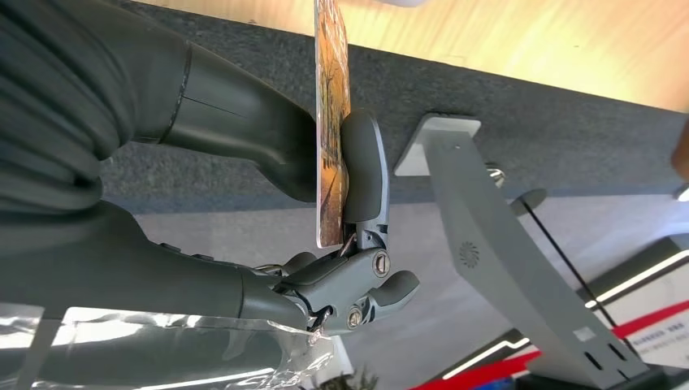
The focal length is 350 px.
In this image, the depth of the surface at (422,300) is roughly 3.18 meters.
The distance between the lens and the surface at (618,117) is 1.90 meters.
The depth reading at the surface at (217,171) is 1.23 meters.
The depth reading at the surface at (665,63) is 0.31 meters.
